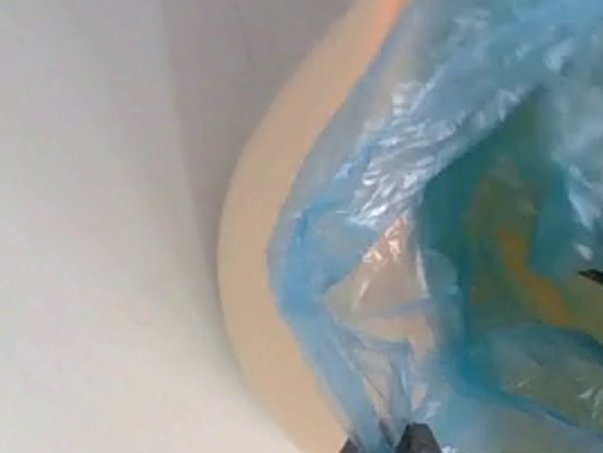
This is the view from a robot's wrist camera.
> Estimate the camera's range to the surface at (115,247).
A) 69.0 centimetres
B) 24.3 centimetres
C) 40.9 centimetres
C
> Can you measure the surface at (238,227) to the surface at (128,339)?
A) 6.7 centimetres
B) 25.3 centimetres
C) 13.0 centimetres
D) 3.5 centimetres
A
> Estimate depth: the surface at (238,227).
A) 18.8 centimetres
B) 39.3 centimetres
B
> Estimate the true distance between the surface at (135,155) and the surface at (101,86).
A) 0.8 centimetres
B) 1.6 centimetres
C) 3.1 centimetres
C
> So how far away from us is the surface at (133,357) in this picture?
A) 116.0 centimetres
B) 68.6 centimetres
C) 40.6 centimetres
C
